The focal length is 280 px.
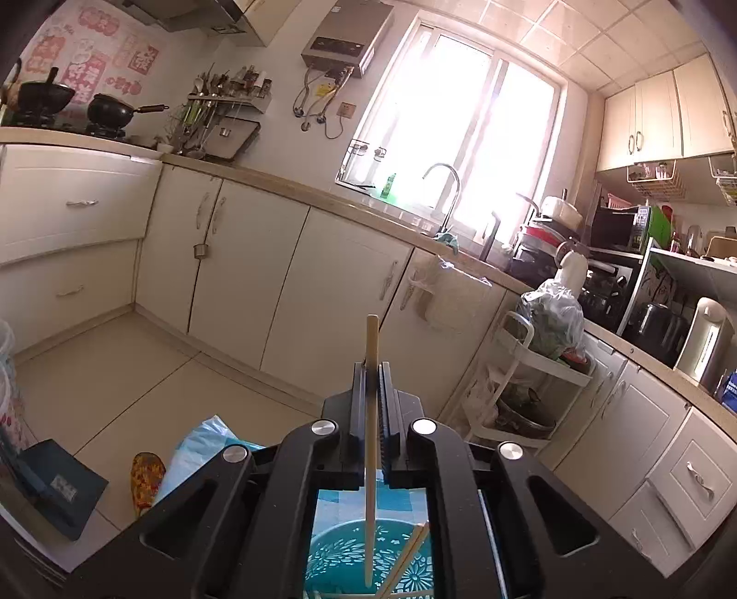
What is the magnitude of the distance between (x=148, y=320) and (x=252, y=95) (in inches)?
50.71

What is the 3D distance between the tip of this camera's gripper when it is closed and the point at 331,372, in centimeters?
94.2

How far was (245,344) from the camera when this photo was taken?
1035 mm

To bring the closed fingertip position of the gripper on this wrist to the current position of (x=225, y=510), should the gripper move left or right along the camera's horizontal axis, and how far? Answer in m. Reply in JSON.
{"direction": "left", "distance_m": 0.029}

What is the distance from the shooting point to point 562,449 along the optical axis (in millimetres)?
715

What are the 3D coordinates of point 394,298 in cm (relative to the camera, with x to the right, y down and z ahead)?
(9.5, -0.4, 93.9)

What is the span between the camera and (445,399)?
3.362ft

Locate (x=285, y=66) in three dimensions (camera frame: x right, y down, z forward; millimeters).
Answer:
(-470, -1354, 1179)

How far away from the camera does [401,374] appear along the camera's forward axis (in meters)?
1.005

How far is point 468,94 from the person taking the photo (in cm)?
129.7

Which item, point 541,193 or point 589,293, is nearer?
point 589,293

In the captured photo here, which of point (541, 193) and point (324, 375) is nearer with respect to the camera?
point (324, 375)

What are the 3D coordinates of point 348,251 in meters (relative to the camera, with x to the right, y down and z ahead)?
(-0.059, -0.156, 0.921)

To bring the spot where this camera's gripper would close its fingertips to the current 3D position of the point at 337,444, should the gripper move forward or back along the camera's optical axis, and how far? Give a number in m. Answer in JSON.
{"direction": "back", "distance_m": 0.057}

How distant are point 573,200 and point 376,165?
116.0 centimetres

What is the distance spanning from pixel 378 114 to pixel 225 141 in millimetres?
850

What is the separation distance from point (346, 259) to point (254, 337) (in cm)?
46.7

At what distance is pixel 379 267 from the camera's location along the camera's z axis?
92.6cm

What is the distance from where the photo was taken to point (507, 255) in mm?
1413

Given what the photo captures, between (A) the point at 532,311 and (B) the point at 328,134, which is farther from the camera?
(B) the point at 328,134

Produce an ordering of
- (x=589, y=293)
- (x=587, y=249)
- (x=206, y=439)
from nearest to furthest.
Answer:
1. (x=206, y=439)
2. (x=587, y=249)
3. (x=589, y=293)

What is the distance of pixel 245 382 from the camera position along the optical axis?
1049 millimetres

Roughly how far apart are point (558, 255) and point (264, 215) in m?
1.168

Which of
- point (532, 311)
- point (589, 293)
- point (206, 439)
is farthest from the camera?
point (589, 293)

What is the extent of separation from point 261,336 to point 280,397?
0.265 m

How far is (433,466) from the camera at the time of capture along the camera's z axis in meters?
0.059

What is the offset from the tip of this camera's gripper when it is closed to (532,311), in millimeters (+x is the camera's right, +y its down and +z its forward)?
(494, 2, 610)
